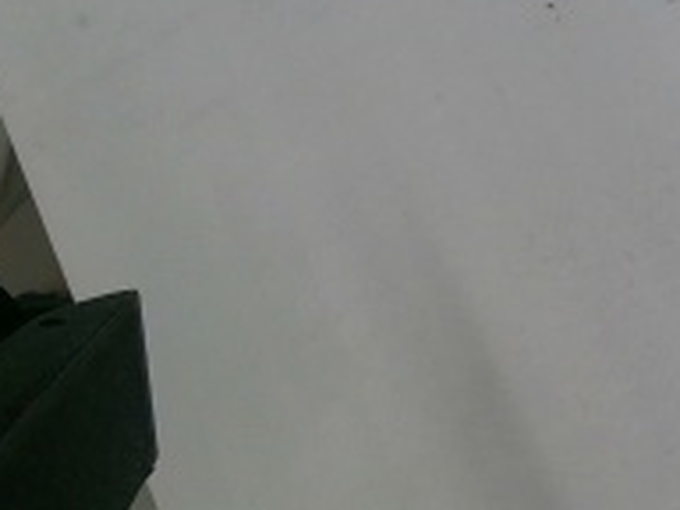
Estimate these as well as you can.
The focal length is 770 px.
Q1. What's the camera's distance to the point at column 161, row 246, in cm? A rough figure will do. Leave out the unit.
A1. 26

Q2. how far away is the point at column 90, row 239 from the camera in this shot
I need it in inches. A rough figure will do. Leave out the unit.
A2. 11

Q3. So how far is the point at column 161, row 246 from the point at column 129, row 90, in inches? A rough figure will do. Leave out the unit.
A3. 2

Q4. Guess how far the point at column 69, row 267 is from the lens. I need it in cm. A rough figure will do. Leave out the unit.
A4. 27

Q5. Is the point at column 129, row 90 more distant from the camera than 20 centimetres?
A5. Yes

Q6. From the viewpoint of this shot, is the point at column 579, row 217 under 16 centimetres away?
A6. No

